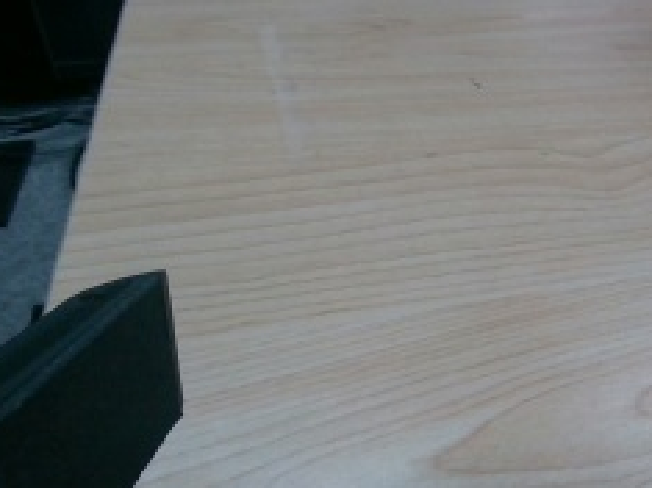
viewer distance to the spot at (273, 469) = 14.4 cm.
the spot at (570, 217) z distance from camera = 21.1 cm.
3D distance between the spot at (67, 323) and the spot at (475, 187) = 17.9 cm.
distance between the spot at (423, 23) and the spot at (392, 54) = 4.9 cm.
nearest pick (the spot at (423, 23), the spot at (67, 323)) = The spot at (67, 323).
